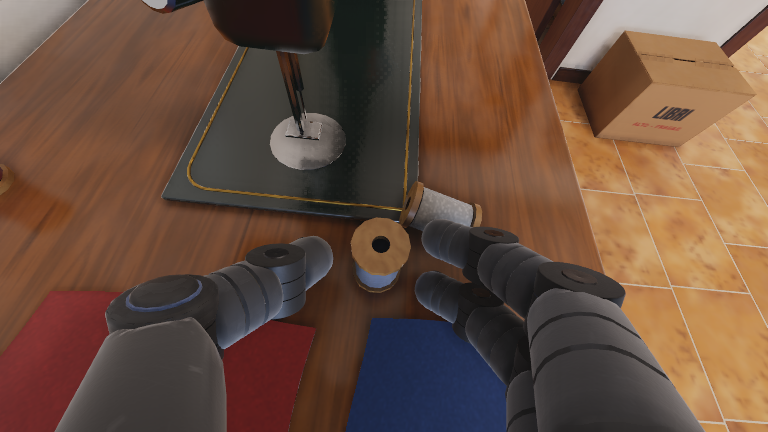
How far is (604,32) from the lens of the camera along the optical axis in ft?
4.282

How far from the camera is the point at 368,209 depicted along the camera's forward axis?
20.3 cm

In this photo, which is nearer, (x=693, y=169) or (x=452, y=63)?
(x=452, y=63)

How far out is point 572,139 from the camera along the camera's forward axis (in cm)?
133.1

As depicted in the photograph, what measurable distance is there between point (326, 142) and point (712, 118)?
1780 millimetres

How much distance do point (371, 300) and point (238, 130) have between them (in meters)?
0.170

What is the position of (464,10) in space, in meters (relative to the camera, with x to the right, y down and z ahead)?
(0.099, -0.253, 0.348)

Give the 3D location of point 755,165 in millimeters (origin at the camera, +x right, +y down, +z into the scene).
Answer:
(1772, -241, 1347)

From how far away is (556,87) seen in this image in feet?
4.918

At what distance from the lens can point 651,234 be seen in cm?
112.3

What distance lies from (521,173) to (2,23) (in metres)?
0.472

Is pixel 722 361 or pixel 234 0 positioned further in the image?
pixel 722 361

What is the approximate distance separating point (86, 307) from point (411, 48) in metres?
0.329

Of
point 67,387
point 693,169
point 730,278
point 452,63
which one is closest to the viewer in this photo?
point 67,387

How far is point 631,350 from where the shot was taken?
0.056 metres

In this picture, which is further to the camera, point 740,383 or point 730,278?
point 730,278

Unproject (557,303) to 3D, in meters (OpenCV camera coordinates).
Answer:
(0.046, 0.023, 0.075)

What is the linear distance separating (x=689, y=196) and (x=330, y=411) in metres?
1.741

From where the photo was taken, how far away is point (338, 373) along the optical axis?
0.160m

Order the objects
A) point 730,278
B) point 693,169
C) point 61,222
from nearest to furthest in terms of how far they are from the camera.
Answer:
point 61,222 < point 730,278 < point 693,169

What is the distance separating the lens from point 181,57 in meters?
0.269

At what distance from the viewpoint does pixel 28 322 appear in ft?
0.519

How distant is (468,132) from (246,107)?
19.3cm
